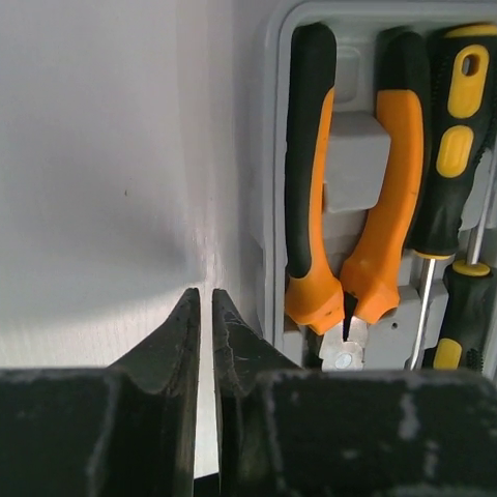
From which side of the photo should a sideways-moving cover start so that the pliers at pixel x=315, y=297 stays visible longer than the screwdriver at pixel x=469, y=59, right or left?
right

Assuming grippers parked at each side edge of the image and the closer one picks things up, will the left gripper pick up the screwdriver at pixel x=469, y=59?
no

